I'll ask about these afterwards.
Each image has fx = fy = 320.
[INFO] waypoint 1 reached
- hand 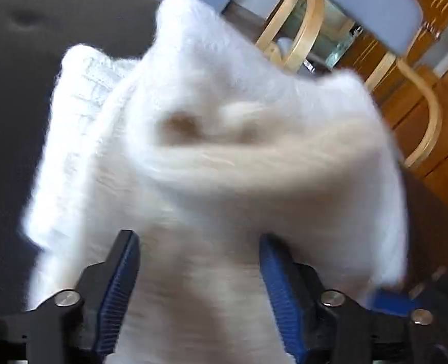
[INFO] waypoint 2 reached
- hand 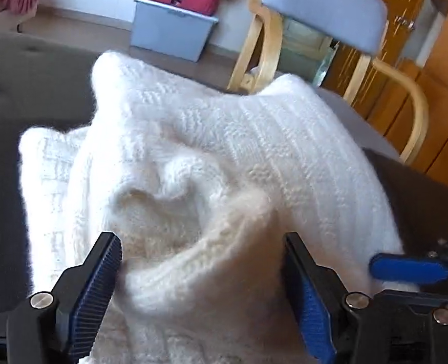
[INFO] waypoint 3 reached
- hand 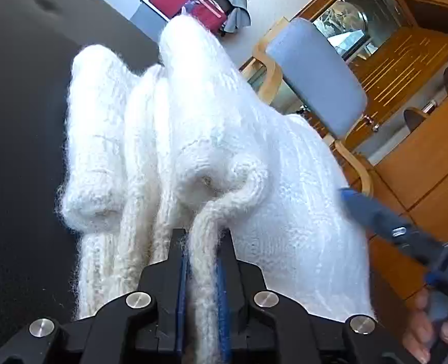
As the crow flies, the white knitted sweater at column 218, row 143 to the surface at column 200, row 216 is 3.4 cm.
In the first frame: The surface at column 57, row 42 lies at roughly 19.8 cm from the camera.
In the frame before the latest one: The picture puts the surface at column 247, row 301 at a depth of 11.2 cm.
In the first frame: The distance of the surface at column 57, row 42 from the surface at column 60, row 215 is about 15.3 cm.
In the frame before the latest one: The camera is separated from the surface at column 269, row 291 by 11.5 cm.
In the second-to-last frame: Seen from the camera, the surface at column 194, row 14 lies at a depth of 180.9 cm.
